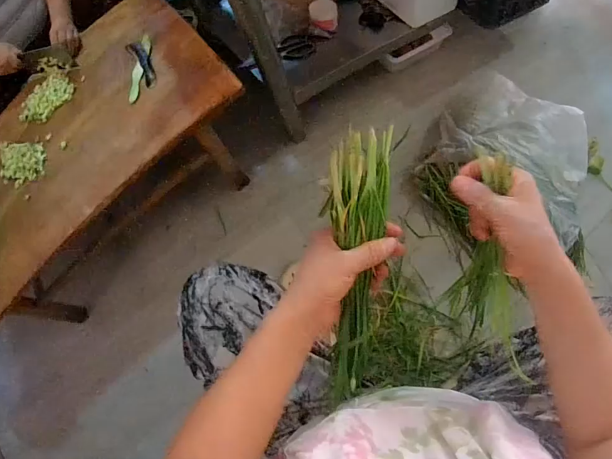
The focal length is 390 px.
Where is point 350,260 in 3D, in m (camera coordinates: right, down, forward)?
(0.040, 0.028, 0.346)

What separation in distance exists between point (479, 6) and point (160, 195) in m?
0.907

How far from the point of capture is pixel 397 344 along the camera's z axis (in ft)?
2.657

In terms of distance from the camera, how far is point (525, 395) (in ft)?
1.383

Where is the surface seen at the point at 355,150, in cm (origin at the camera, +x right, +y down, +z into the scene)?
(4.2, -6.9, 33.0)

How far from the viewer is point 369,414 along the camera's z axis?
0.338 metres

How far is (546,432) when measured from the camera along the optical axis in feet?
1.260

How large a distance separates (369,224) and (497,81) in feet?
2.310

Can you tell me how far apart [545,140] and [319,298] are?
75.0cm

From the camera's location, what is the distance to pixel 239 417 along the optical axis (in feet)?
1.006

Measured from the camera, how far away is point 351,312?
0.385 m

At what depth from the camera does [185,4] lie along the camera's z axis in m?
0.865

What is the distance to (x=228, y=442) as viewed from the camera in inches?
11.61

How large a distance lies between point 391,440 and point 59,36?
1.045 metres

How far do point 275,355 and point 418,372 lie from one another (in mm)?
575

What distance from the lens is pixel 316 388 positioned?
0.465 metres

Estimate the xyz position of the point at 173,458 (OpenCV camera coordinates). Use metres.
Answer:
(-0.123, 0.202, 0.287)
